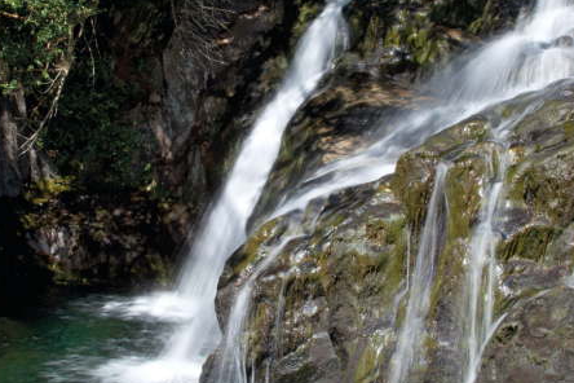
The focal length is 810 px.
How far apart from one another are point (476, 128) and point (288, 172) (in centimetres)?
290

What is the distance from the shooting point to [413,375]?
24.2 ft

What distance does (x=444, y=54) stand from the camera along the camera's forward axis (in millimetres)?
10958

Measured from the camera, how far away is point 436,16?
11.6 meters

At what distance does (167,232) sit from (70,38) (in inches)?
134

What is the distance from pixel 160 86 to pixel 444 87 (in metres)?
4.98

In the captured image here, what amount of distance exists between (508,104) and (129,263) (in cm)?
694

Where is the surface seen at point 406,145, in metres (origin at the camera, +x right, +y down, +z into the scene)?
(1.41, -0.54, 9.64)

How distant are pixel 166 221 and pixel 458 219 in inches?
259

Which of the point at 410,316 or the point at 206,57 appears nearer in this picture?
the point at 410,316

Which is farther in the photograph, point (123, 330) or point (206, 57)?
point (206, 57)

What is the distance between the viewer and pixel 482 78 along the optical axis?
33.6ft

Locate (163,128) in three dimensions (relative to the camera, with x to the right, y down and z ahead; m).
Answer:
(-2.03, -1.03, 13.35)

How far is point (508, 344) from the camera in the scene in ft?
20.6

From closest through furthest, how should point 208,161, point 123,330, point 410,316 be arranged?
point 410,316 < point 123,330 < point 208,161

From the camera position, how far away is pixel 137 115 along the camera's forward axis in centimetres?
1334

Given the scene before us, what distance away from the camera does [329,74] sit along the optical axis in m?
11.8

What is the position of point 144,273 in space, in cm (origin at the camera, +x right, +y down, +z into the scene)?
(-230, 132, 1308)

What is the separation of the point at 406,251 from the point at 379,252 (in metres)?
0.26

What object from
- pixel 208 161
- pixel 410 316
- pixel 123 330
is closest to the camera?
pixel 410 316

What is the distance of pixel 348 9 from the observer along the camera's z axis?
12318 mm

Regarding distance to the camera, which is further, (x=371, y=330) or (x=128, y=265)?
(x=128, y=265)

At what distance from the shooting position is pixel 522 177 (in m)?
7.49
